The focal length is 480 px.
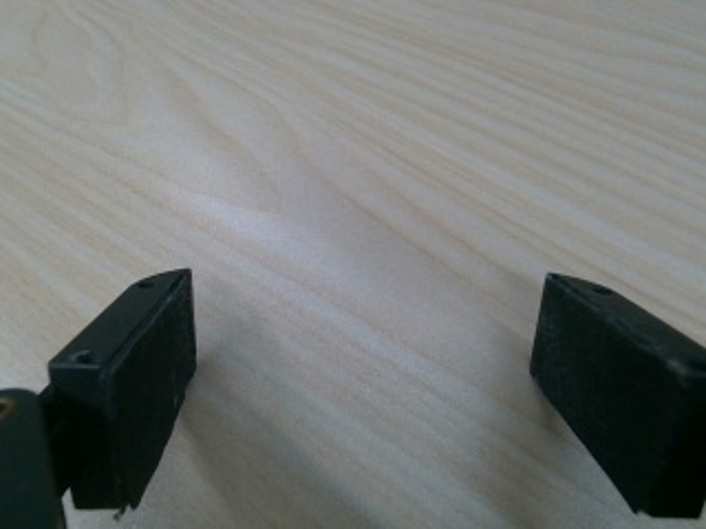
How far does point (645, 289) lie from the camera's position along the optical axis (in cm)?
12.0

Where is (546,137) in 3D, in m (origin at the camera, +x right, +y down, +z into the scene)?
(0.055, -0.037, 0.143)

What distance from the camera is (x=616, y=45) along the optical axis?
0.164 meters

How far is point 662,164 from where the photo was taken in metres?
0.140

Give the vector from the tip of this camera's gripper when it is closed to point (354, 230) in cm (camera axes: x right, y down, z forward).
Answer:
(0.0, -1.5, 1.1)

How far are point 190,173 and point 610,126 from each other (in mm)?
122

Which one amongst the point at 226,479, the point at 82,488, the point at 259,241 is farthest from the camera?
the point at 259,241

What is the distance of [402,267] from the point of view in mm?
119

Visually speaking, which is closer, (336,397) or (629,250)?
(336,397)

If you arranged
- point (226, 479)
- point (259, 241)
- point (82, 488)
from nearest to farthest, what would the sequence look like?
point (82, 488) < point (226, 479) < point (259, 241)

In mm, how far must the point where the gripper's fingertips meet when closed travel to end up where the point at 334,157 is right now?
43

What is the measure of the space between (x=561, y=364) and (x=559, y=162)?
73mm

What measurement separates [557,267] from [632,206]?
0.030 meters

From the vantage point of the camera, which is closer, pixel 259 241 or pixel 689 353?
pixel 689 353

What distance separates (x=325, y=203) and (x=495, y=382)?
0.197ft

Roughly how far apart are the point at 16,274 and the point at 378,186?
0.310ft

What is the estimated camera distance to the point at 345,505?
0.304 feet

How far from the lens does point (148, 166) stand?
130 millimetres

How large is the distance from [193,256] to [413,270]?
5.5 cm

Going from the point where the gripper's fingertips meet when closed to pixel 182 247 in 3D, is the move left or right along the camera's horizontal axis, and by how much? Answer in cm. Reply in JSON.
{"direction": "left", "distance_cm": 4.3}

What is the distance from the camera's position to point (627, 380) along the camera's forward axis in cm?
7.2

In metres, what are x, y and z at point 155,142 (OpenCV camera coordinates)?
(-0.057, -0.035, 0.134)

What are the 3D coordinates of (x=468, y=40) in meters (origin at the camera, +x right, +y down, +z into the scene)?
(0.038, -0.074, 0.162)

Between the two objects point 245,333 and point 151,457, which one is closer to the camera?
point 151,457

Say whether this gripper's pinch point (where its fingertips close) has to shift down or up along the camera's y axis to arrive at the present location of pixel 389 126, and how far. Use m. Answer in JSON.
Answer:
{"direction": "up", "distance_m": 0.047}

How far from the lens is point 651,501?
6.8 cm

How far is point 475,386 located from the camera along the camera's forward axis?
0.349ft
